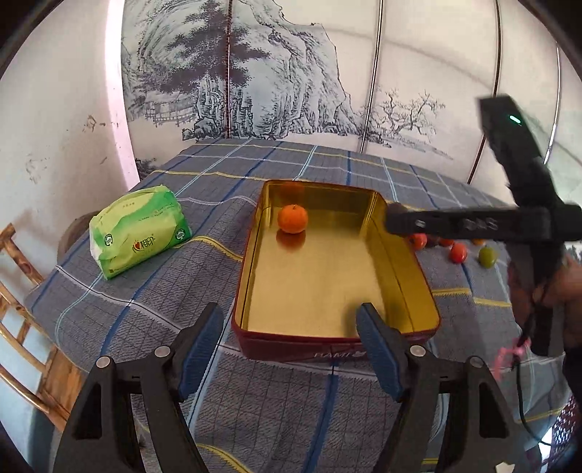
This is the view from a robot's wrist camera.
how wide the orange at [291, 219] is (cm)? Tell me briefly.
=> Just about 3.8 centimetres.
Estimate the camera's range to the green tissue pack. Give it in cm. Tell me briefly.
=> About 22.7 centimetres from the camera.
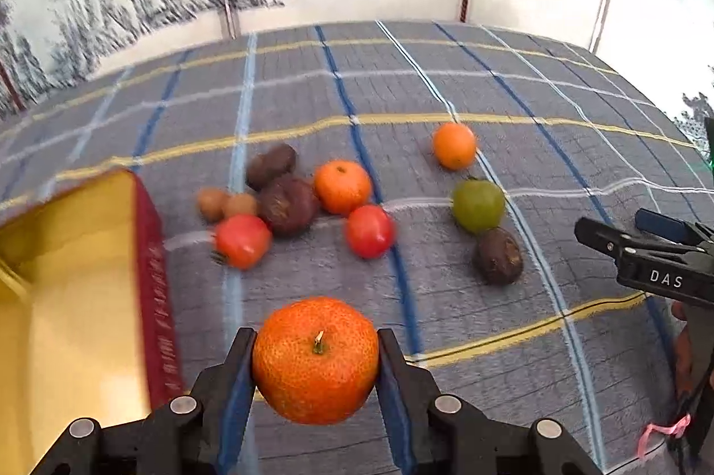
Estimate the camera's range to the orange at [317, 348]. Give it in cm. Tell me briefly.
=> About 9.4 centimetres from the camera.
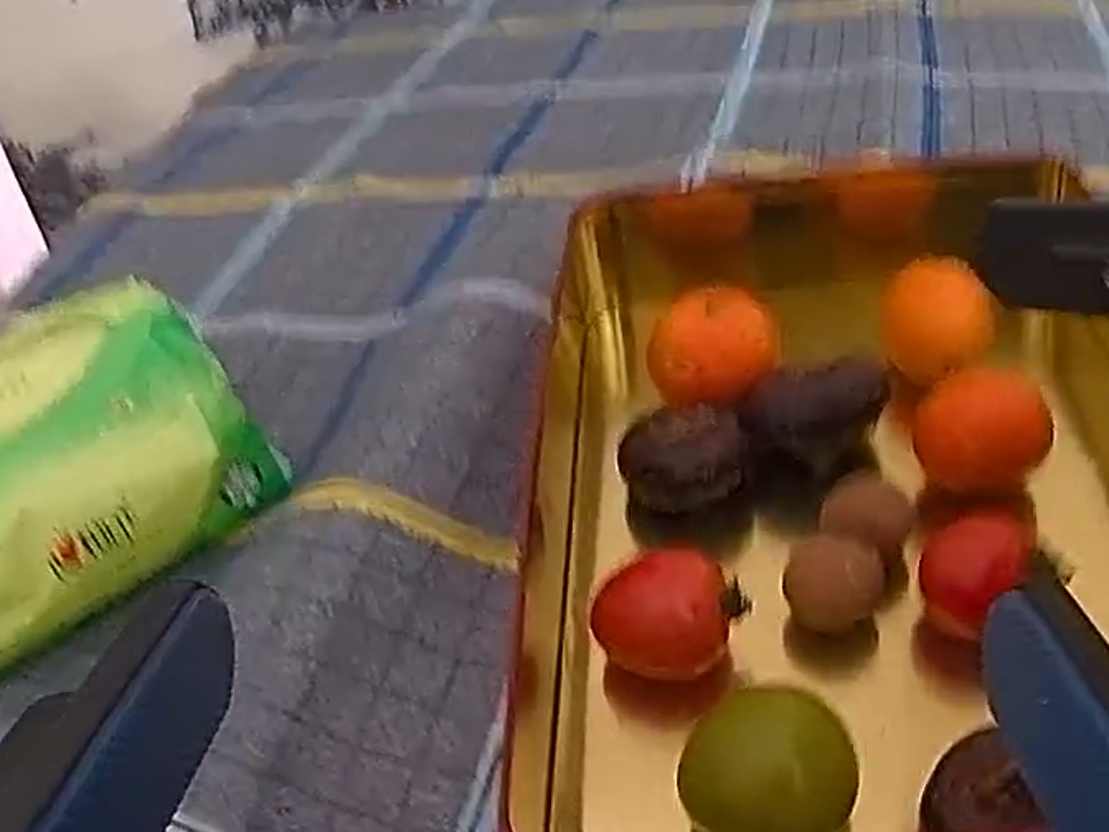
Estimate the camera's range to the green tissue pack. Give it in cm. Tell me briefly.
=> About 26.9 centimetres from the camera.
